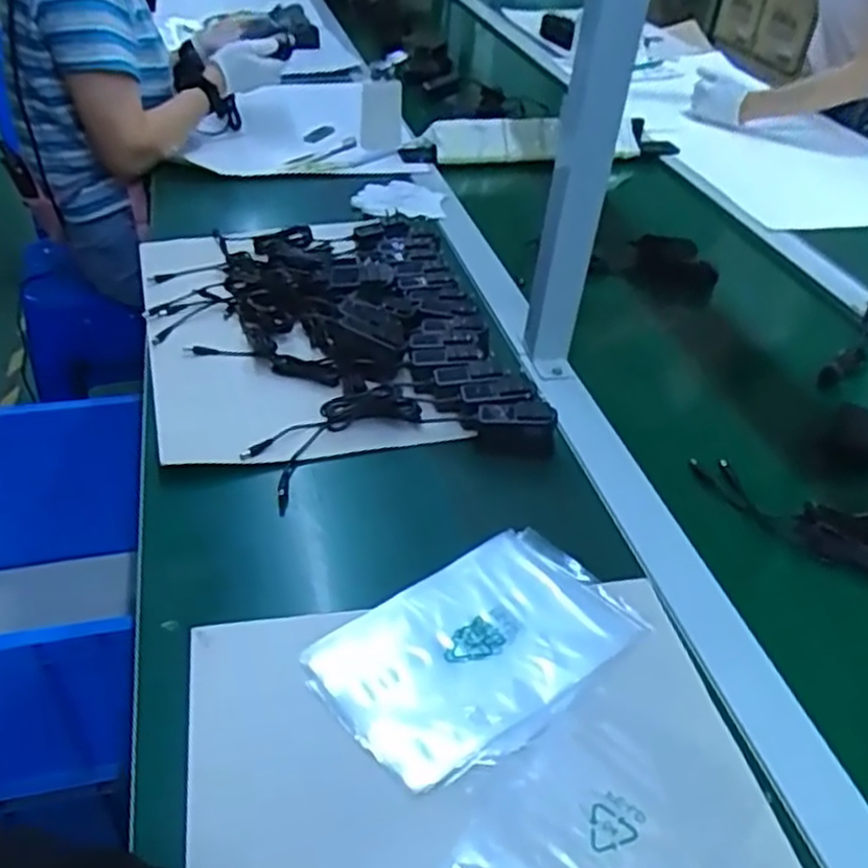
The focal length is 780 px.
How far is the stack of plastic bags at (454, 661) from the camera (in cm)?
57.0
